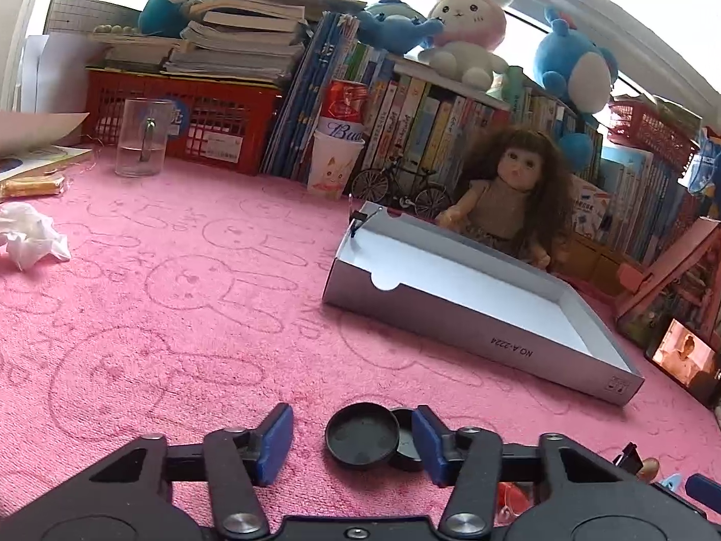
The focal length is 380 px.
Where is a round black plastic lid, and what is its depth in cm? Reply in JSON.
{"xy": [363, 433], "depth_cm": 16.4}
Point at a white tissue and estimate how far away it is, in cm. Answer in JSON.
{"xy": [34, 233], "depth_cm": 19.2}
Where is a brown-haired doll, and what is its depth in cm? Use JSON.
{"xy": [516, 205], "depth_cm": 52.3}
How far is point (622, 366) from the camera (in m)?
0.31
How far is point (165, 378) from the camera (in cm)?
17.1
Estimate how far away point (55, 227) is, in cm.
25.1
